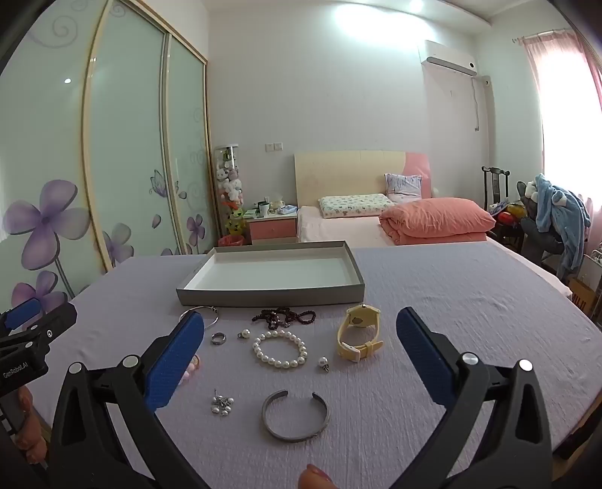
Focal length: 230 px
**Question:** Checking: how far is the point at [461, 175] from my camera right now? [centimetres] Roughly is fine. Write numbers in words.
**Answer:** two hundred nineteen centimetres

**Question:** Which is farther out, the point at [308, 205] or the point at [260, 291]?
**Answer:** the point at [308, 205]

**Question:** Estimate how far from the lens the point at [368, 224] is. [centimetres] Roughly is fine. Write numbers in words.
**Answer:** one hundred seventy centimetres

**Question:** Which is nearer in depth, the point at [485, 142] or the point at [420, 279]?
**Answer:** the point at [420, 279]

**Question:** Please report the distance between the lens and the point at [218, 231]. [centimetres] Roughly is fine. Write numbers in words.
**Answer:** two hundred thirty-four centimetres

